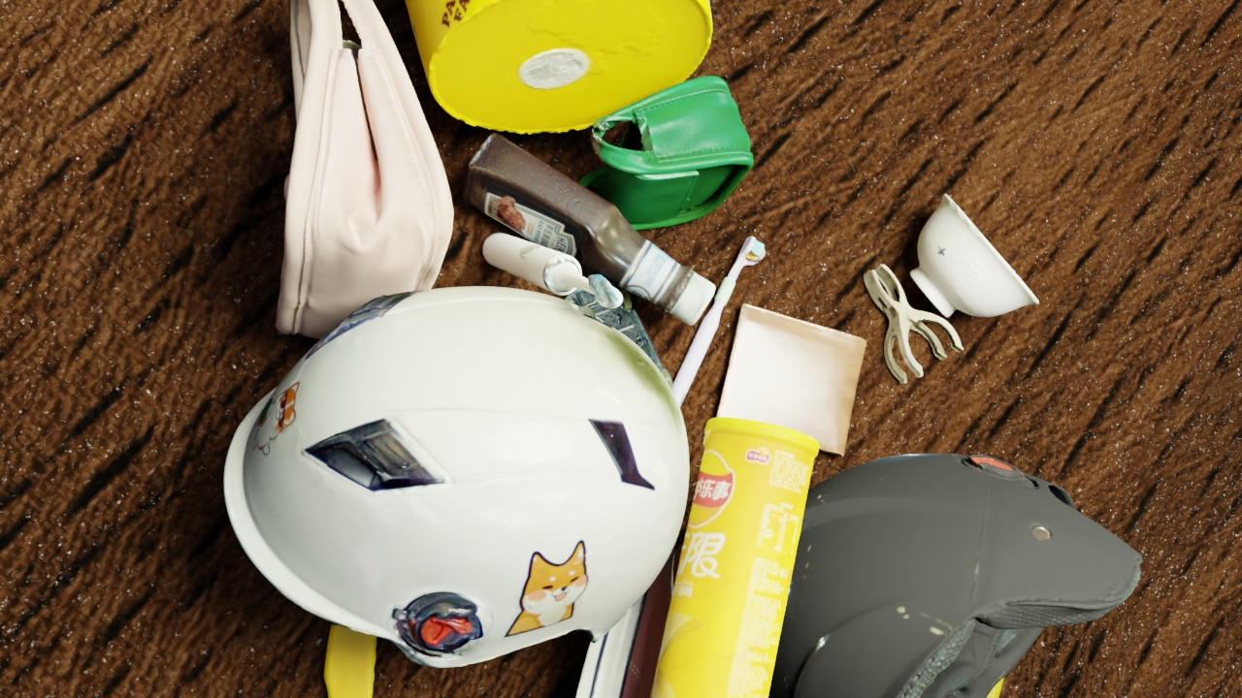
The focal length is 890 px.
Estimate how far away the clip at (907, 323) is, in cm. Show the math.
Endpoints: (863, 277), (923, 375)
Real size ≈ 9.8 cm
Apparent size = sqrt((923 - 863)^2 + (375 - 277)^2) = 115 px
Depth = focal length * real size / apparent size = 890 * 9.8 / 115 = 75.8 cm
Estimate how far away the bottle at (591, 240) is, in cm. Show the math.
Endpoints: (470, 161), (706, 307)
Real size ≈ 20.3 cm
Apparent size = sqrt((706 - 470)^2 + (307 - 161)^2) = 278 px
Depth = focal length * real size / apparent size = 890 * 20.3 / 278 = 65.0 cm
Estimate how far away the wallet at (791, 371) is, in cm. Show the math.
Endpoints: (728, 362), (854, 400)
Real size ≈ 10.7 cm
Apparent size = sqrt((854 - 728)^2 + (400 - 362)^2) = 132 px
Depth = focal length * real size / apparent size = 890 * 10.7 / 132 = 72.1 cm
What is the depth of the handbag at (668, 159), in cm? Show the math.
Endpoints: (580, 182), (739, 113)
Real size ≈ 12.8 cm
Apparent size = sqrt((739 - 580)^2 + (182 - 113)^2) = 173 px
Depth = focal length * real size / apparent size = 890 * 12.8 / 173 = 65.8 cm
